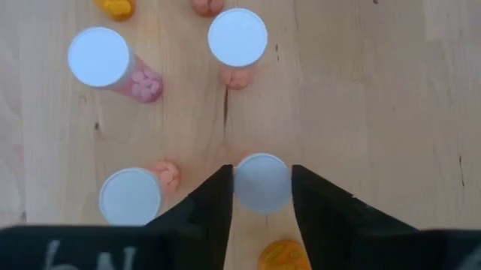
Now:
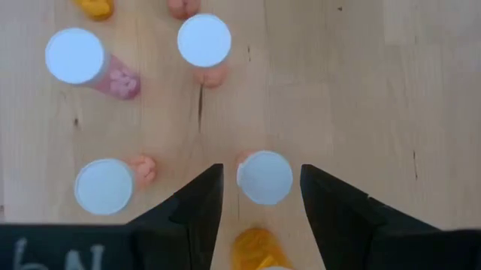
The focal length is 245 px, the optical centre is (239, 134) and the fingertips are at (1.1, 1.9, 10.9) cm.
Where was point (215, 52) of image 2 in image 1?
[250, 50]
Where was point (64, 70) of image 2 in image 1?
[88, 72]
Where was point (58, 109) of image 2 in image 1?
[79, 113]
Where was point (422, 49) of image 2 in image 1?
[468, 44]
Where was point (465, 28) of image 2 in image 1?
out of view
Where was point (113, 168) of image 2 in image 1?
[140, 177]
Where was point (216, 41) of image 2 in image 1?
[250, 38]
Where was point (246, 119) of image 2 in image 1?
[274, 123]
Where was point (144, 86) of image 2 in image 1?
[166, 88]
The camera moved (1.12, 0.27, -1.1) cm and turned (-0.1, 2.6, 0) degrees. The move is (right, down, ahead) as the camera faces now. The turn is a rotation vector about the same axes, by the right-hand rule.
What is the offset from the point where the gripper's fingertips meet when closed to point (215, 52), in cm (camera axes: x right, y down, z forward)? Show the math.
In image 1: (250, 50)
Lens distortion: small
Without the rotation = (250, 50) rotated by (0.1, -2.6, 0) degrees = (239, 50)
Disparity in x = 239 - 215 = 24 px
Pixels from centre = 239 - 239 = 0 px
Depth = (focal length * move right - pixels from centre * move ahead) / disparity = (245 * 1.12 - 0 * (-1.1)) / 24 = (274.4 - 0) / 24 = 274.4 / 24 = 11.4 cm
Right of the camera = (x - centre x) * depth / focal length = (215 - 239) * 11.4 / 245 = -1.1 cm
Down from the camera = (y - centre y) * depth / focal length = (52 - 134) * 11.4 / 245 = -3.8 cm
Offset = (right, down, depth) - fingertips = (-1.1, -3.8, 11.4) - (1.1, 1.9, 10.9) = (-2.2, -5.7, 0.5) cm
Between the fingers? no
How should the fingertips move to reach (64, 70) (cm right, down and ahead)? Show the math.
In image 1: (88, 72)
Lens distortion: small
Without the rotation = (88, 72) rotated by (0.1, -2.6, 0) degrees = (72, 70)
Disparity in x = 72 - 64 = 8 px, too small to triangulate
Depth by eye ≈ 10.8 cm
Right of the camera = (x - centre x) * depth / focal length = (64 - 239) * 10.8 / 245 = -7.7 cm
Down from the camera = (y - centre y) * depth / focal length = (70 - 134) * 10.8 / 245 = -2.8 cm
Offset = (right, down, depth) - fingertips = (-7.7, -2.8, 10.8) - (1.1, 1.9, 10.9) = (-8.8, -4.7, -0.1) cm
Between the fingers? no
